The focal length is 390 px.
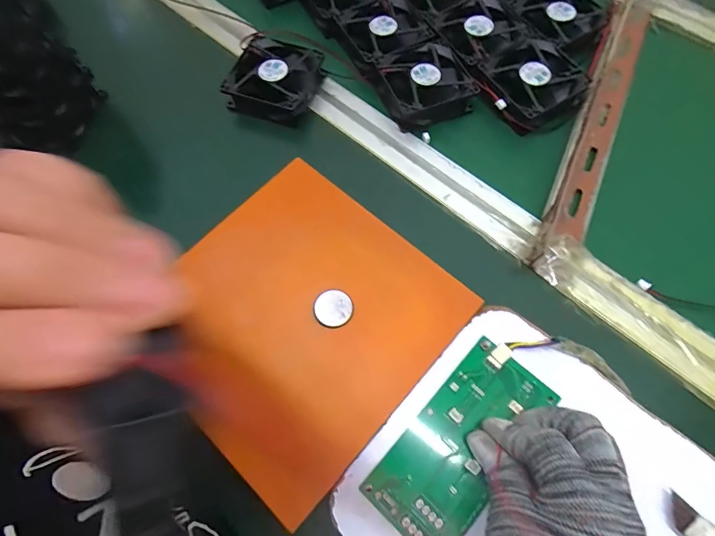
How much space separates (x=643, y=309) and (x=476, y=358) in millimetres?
147

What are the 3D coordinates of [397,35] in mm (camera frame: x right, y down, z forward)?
(42, -243, 407)

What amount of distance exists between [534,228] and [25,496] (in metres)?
0.37

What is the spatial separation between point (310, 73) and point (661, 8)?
39.7 cm

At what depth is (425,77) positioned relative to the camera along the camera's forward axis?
374 millimetres

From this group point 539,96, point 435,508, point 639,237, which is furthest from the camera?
point 639,237

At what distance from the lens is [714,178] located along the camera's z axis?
425mm

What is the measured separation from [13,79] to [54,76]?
4.0 centimetres

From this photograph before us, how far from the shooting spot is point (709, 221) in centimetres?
43.7

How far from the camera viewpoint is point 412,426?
265 mm

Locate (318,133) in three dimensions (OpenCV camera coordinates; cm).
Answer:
(-4.0, -13.9, 40.1)

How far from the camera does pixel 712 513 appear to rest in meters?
0.24

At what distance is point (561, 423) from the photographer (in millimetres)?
223

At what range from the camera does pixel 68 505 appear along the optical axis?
182mm

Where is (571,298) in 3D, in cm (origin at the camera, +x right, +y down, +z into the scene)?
(17.2, 2.4, 31.2)

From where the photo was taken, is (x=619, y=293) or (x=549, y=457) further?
(x=619, y=293)

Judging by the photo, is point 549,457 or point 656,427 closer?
point 549,457

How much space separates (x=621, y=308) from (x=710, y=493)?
0.418 feet

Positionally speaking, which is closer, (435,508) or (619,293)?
(435,508)

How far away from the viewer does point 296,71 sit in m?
0.39

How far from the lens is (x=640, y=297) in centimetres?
31.1

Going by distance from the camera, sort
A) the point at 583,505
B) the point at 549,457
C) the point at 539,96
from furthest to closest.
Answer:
the point at 539,96 > the point at 549,457 > the point at 583,505

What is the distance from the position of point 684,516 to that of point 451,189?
0.28 metres
